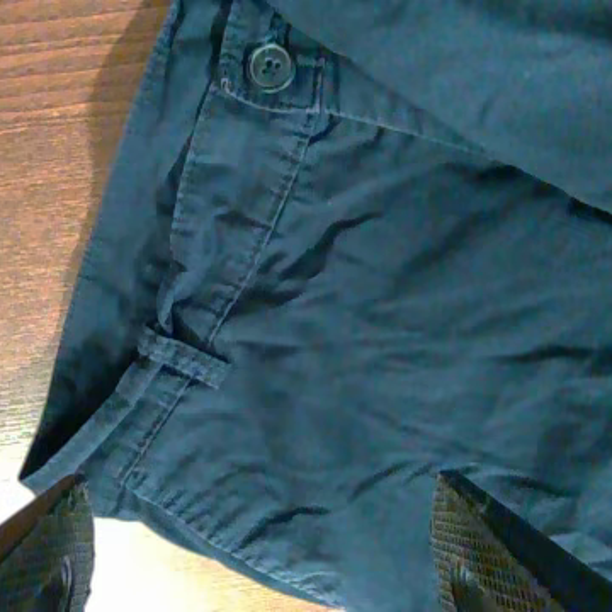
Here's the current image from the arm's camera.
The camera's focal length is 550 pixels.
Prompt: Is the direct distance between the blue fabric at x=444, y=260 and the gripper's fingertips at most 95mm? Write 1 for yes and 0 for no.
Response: 0

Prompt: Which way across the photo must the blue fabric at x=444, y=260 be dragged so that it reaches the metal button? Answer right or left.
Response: Left.

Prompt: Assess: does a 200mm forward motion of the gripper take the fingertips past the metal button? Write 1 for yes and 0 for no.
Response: 1

